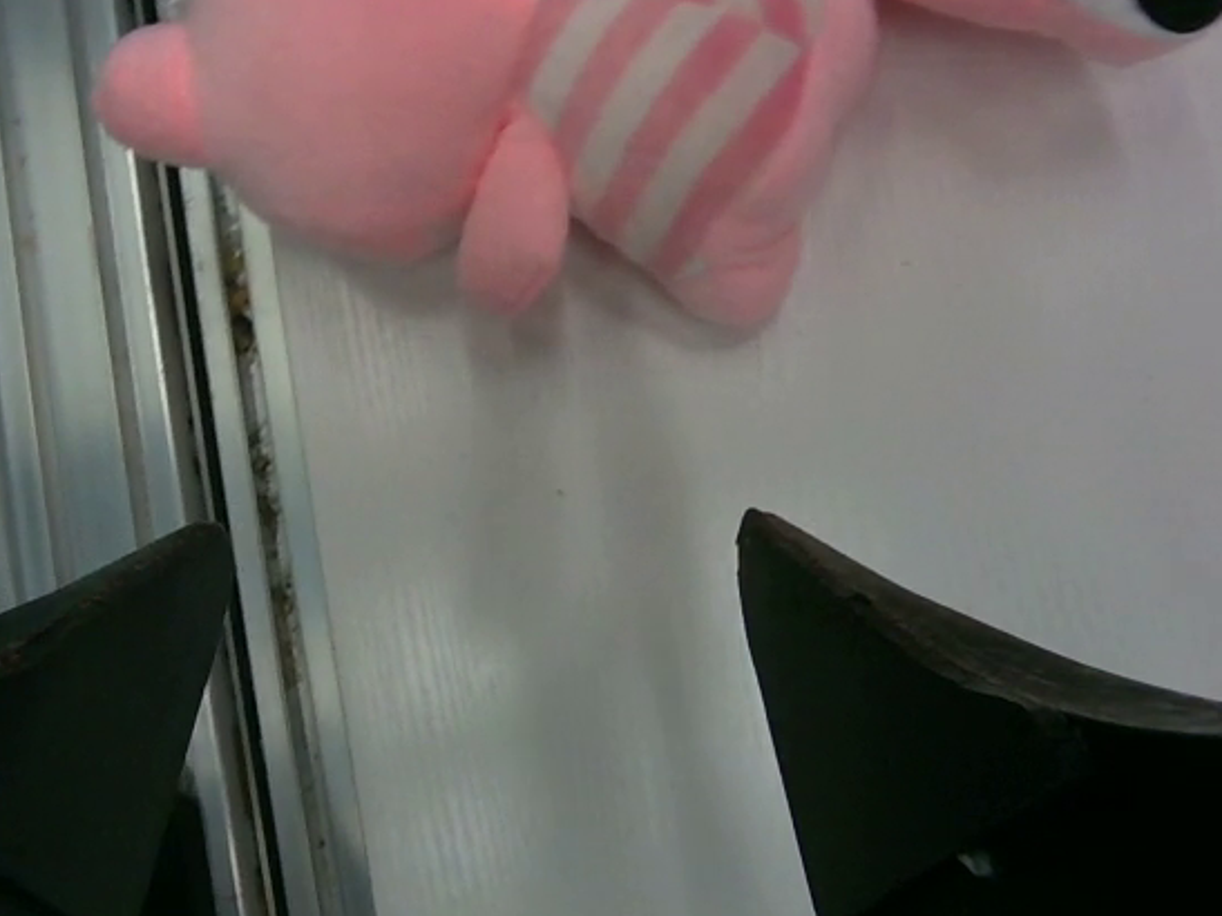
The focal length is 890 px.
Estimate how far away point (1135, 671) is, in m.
0.243
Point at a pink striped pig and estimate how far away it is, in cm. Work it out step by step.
Location: (409, 70)
Opposite edges: (187, 10), (826, 163)
Apparent size = √((826 − 187)² + (163 − 10)²) = 657 px
Actual size ≈ 15.9 cm
Distance from the camera = focal length × actual size / apparent size = 890 × 15.9 / 657 = 21.5 cm
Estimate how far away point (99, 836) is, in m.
0.102
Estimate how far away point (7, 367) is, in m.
0.294
